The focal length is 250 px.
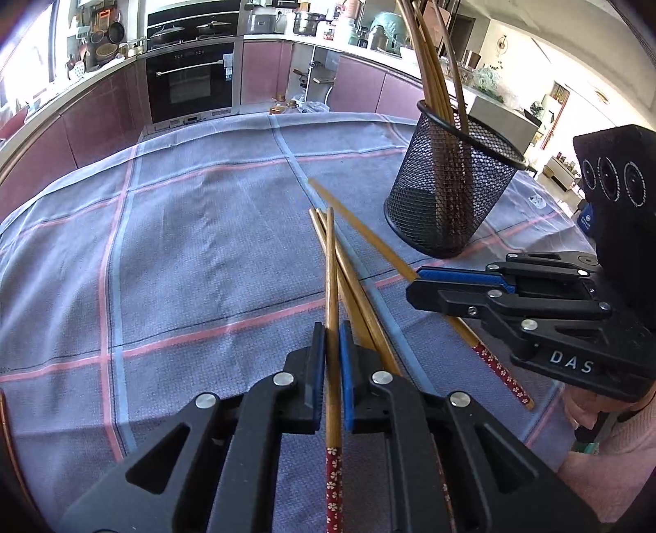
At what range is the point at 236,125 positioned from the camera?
0.24 metres

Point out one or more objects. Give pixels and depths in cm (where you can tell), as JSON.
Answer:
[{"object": "blue-grey checked cloth", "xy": [185, 246], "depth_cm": 14.8}, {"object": "pink sleeve", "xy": [615, 451]}, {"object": "oven", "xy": [189, 82], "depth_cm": 142.5}, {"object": "black mesh holder", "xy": [447, 185]}, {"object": "bamboo chopstick", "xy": [332, 295], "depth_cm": 14.0}]

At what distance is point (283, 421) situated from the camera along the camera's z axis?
0.215ft

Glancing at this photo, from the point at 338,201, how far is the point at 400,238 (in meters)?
0.06

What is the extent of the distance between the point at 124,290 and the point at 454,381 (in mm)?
210

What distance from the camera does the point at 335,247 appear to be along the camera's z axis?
0.17 m

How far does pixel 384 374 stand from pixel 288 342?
6.3cm

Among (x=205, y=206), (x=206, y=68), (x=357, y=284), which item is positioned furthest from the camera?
(x=206, y=68)

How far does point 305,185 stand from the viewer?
20.8 centimetres

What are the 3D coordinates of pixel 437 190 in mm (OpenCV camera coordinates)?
(72, -50, 155)

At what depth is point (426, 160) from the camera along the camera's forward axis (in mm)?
150

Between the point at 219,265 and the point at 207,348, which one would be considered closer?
the point at 207,348

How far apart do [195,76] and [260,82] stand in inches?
23.38

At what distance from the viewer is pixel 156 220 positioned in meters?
0.15

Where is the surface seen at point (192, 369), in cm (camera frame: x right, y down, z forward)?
(-7.0, 5.3, 10.6)

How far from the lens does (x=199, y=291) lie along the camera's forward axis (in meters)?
0.13

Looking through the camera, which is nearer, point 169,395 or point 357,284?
point 169,395

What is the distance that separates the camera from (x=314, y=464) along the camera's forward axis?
0.296 ft
